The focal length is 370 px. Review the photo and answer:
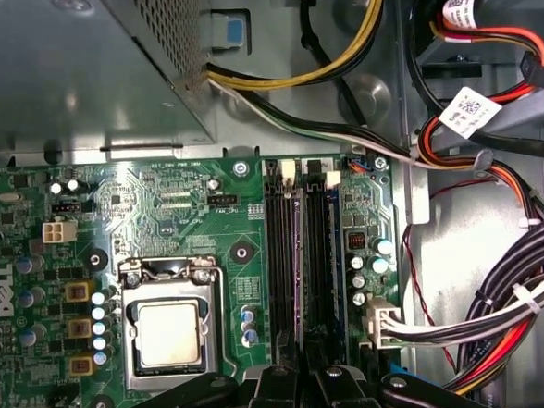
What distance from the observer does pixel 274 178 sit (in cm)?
18.5

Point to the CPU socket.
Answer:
[172,331]

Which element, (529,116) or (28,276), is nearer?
(529,116)

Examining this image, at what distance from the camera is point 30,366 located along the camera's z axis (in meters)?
0.187

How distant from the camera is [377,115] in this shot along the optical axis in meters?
0.203

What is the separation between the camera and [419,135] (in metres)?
0.168

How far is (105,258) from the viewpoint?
0.619 ft

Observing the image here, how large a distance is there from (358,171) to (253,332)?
3.80 inches

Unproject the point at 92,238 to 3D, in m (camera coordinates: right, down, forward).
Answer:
(-0.093, 0.018, 0.189)

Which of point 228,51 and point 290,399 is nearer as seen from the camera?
point 290,399

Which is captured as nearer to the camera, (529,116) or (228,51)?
(529,116)

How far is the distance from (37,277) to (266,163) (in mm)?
131

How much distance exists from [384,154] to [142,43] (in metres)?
0.141

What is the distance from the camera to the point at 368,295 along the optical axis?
18.5cm

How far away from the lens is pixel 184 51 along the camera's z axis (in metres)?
0.127

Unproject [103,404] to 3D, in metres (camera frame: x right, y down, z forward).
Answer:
(-0.086, 0.103, 0.187)

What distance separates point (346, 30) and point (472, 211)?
12.6 centimetres

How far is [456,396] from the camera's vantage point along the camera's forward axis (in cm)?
9.1
